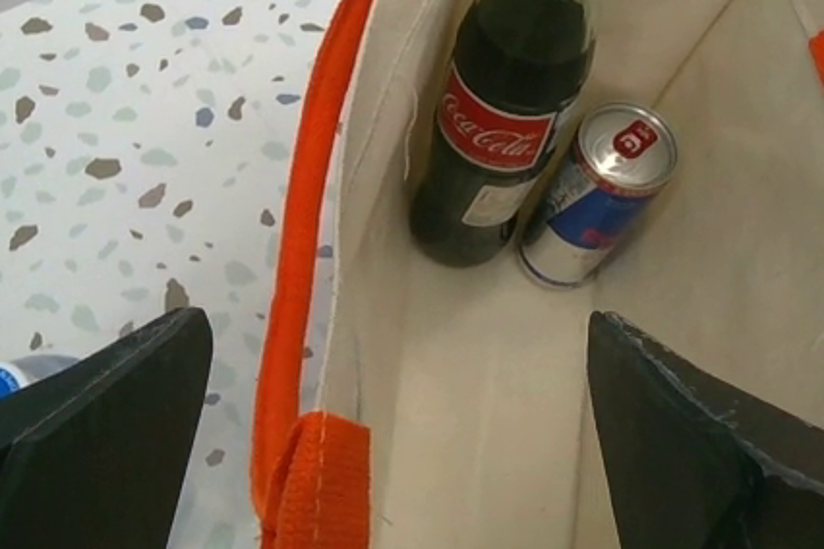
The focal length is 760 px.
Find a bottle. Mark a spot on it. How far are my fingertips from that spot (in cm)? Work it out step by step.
Where the fingertips would meet: pixel (396, 326), depth ≈ 14.8 cm
Bottle: pixel (523, 58), depth ≈ 30.7 cm
Ahead = object depth - fingertip depth = 30.7 - 14.8 = 15.9 cm
Right of the fingertips ≈ 4.3 cm
Down from the fingertips ≈ -8.2 cm
Straight-line distance = sqrt(ahead^2 + right^2 + down^2) = sqrt(15.9^2 + 4.3^2 + (-8.2)^2) = 18.4 cm
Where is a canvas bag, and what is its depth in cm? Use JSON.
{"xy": [805, 263], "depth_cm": 29.5}
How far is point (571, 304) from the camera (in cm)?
47.0
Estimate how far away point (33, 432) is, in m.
0.09
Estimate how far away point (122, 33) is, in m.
0.53
